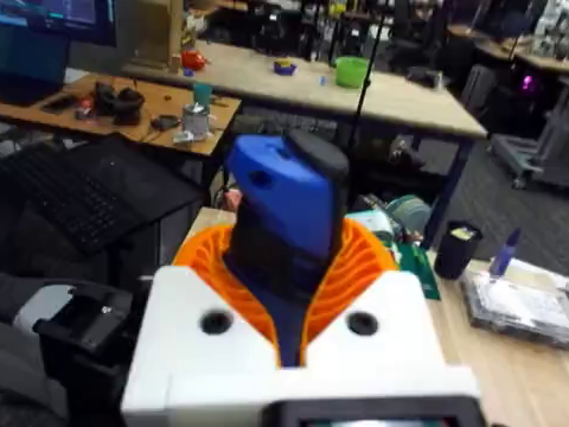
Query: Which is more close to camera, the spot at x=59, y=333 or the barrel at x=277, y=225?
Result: barrel at x=277, y=225
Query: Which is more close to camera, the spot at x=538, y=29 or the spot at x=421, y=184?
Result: spot at x=421, y=184
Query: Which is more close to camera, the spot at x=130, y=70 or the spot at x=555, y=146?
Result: spot at x=130, y=70
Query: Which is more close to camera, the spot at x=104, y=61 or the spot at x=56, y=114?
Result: spot at x=56, y=114
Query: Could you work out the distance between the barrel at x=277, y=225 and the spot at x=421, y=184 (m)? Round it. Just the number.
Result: 2.3
